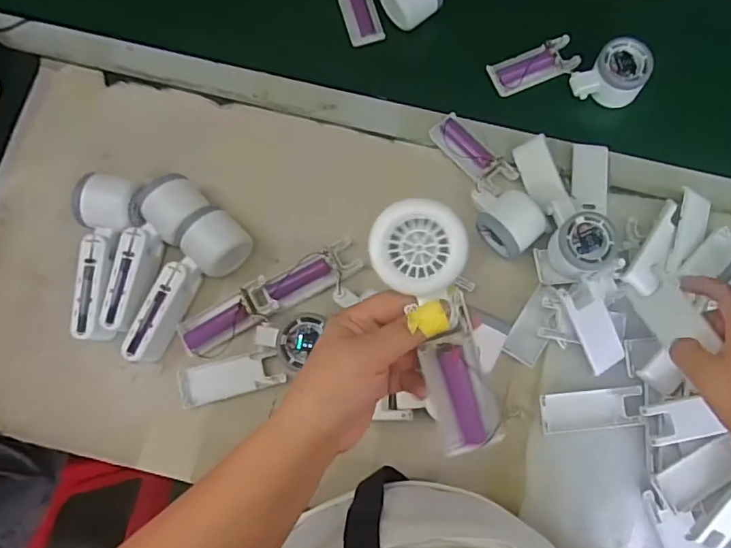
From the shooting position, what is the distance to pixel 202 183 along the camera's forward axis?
622 millimetres

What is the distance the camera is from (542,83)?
1.965 feet

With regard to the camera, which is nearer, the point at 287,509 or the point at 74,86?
the point at 287,509

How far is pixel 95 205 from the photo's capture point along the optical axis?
59.5cm

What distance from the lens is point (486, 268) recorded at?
0.563m

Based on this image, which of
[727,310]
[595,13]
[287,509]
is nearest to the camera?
[287,509]

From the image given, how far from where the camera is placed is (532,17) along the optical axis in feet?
2.014

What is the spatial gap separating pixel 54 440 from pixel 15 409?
0.172ft

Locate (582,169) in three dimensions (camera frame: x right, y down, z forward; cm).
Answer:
(23.8, -11.5, 57.1)

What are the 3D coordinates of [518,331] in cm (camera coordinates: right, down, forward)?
(15.9, 5.9, 54.7)

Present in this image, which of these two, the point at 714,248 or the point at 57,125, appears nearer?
the point at 714,248

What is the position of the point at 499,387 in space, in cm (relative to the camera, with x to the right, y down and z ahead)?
(14.0, 11.8, 55.3)

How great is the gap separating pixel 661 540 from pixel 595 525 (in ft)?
0.206

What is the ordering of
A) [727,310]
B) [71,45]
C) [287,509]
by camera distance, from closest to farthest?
[287,509] < [727,310] < [71,45]

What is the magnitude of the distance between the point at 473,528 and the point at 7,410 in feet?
1.639

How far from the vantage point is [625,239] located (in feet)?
1.808

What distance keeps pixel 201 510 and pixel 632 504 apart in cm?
41.3

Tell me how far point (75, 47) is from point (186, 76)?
132 millimetres

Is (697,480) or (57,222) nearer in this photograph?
(697,480)

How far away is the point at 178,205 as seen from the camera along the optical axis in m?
0.584

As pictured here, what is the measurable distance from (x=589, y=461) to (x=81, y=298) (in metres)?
0.530

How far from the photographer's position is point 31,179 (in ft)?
2.139

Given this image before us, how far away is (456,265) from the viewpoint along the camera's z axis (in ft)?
1.043
